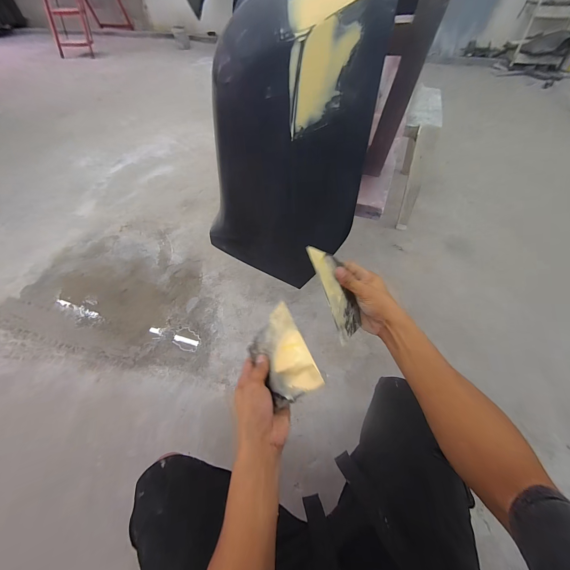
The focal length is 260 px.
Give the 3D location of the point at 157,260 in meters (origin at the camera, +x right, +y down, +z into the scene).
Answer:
(-0.579, -0.110, 1.191)

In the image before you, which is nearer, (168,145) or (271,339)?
(271,339)

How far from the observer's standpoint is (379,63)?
1.305 ft

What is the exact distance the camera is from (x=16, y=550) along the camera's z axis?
637 mm

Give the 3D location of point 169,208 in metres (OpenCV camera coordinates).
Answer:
(-0.619, -0.411, 1.406)

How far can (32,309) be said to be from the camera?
1.046 meters

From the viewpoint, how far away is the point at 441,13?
462 mm

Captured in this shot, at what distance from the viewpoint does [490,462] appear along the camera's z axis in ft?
1.033

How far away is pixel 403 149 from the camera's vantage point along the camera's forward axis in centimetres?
151.9

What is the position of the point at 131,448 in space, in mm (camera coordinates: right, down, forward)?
(-442, 470, 758)

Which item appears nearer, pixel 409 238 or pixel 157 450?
pixel 157 450

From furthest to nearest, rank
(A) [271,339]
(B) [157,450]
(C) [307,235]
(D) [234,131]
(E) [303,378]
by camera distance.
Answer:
(B) [157,450] > (C) [307,235] > (D) [234,131] > (A) [271,339] > (E) [303,378]

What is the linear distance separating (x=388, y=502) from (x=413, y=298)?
830 millimetres

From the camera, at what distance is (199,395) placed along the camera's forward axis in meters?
0.846

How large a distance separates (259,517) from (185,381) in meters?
0.655

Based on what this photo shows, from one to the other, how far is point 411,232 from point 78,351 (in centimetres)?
147.7

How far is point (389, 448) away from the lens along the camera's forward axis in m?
0.486

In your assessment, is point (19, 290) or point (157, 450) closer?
point (157, 450)

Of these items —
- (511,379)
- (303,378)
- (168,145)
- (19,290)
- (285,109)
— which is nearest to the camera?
(303,378)

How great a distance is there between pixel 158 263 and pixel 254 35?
3.186 feet

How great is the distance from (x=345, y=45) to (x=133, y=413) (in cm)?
103.4

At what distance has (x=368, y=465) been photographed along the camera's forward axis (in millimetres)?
490

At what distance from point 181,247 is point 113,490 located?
897 mm
